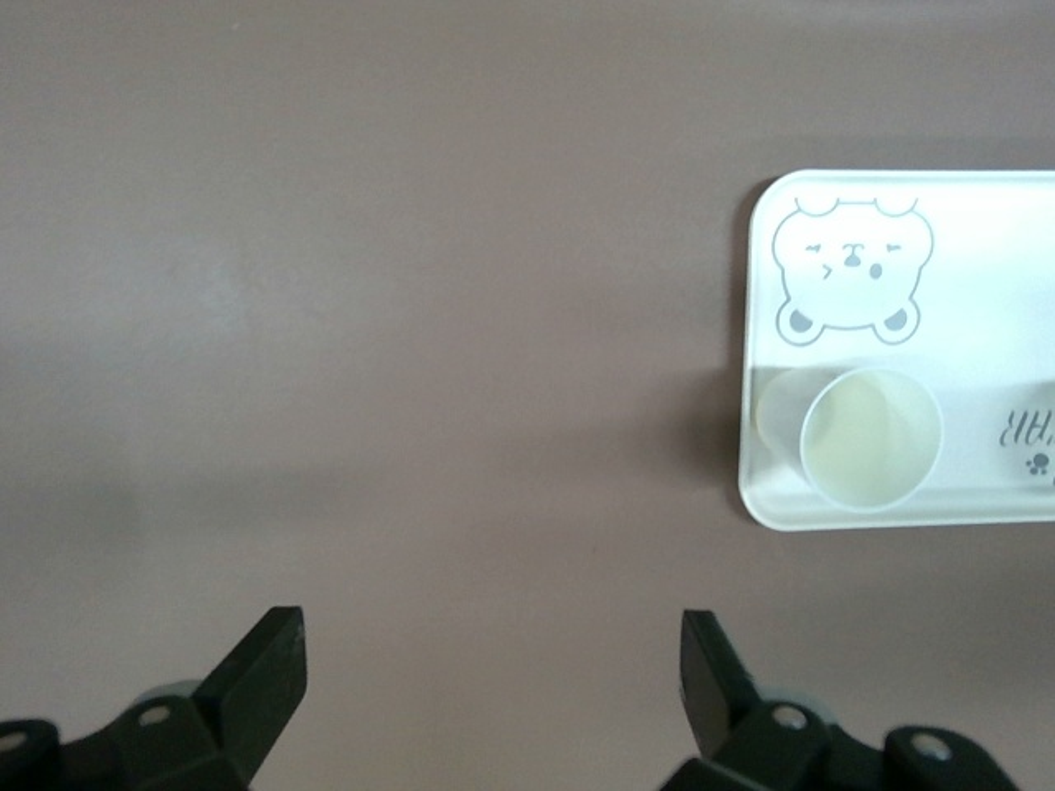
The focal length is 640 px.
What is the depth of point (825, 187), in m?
0.382
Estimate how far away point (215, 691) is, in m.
0.117
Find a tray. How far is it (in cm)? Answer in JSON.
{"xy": [947, 304], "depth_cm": 40.0}
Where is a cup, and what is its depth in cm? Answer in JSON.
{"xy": [859, 432], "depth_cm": 40.4}
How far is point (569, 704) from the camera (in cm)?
42.9
